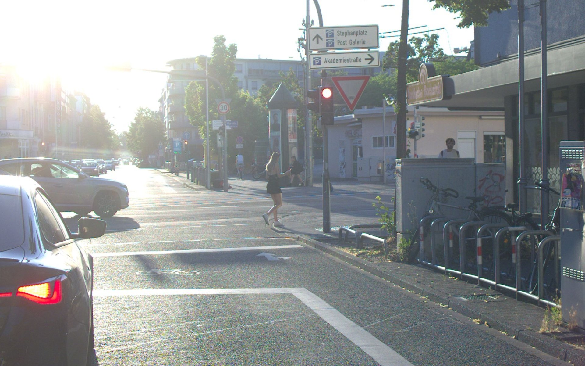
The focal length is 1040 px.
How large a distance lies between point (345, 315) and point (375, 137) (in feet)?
159

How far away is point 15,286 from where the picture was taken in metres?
4.73

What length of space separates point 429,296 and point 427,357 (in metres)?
3.85

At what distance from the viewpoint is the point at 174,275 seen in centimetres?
1417

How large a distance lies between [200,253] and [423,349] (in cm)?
930

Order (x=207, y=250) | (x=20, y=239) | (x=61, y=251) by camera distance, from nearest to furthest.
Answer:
(x=20, y=239) → (x=61, y=251) → (x=207, y=250)

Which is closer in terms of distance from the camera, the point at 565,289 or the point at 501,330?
the point at 501,330

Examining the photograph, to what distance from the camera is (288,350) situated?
857 centimetres

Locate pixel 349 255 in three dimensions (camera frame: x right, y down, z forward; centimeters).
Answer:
(95, 122, 1683)

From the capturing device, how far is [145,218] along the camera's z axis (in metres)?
28.1

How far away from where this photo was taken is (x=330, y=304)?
37.2ft

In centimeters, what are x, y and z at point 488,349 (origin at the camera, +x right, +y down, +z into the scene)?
(166, 141, 873)

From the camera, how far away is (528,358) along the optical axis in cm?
835

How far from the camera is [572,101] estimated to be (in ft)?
81.1

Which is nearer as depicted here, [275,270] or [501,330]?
[501,330]

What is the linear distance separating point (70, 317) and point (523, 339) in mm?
5190

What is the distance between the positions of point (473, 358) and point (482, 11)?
10.6 metres

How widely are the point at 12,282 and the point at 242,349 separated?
4.14m

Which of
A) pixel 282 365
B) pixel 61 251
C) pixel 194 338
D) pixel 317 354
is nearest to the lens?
pixel 61 251

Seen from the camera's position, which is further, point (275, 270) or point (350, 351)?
point (275, 270)

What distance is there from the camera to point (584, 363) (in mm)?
7931

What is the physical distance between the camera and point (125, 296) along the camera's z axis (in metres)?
12.0

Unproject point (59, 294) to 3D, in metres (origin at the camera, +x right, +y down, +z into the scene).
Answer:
(-1.09, 0.54, 4.92)
